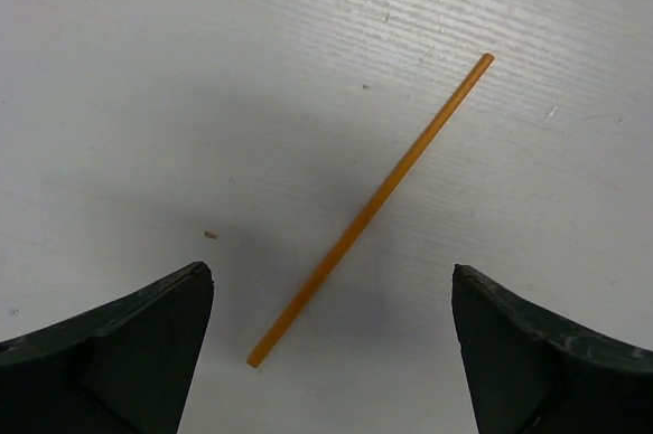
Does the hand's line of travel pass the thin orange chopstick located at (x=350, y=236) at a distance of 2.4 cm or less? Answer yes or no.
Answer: No.
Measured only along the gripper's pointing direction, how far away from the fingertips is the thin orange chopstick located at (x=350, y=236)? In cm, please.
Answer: Roughly 4.7 cm.
